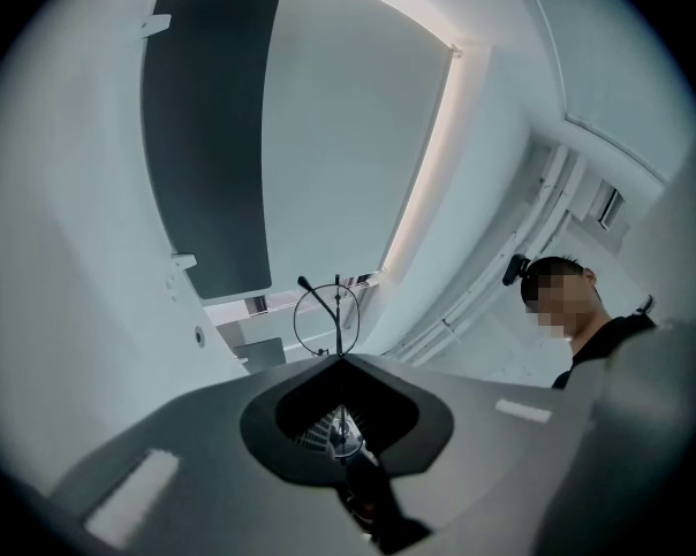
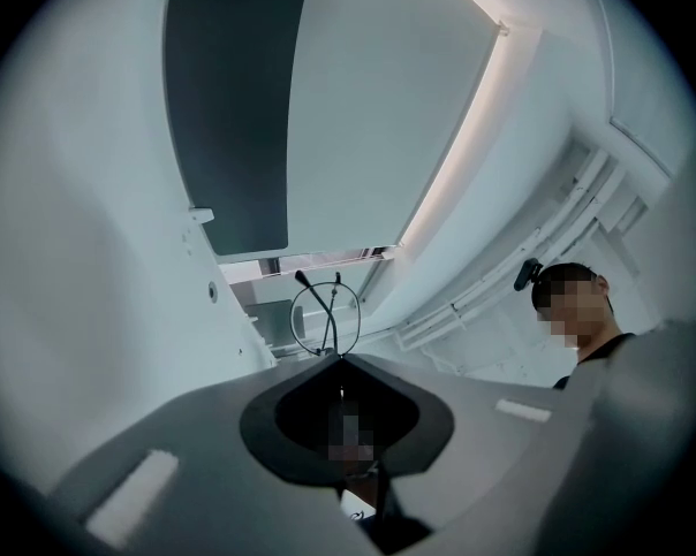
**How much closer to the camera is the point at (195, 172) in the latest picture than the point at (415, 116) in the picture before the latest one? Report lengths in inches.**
9.7 in

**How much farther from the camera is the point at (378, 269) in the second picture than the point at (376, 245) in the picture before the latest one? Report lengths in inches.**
15.8 in

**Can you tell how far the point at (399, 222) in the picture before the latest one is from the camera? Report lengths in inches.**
34.7 in

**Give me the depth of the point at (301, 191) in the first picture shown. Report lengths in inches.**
21.6 in

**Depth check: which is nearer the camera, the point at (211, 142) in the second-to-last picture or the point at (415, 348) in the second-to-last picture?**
the point at (211, 142) in the second-to-last picture

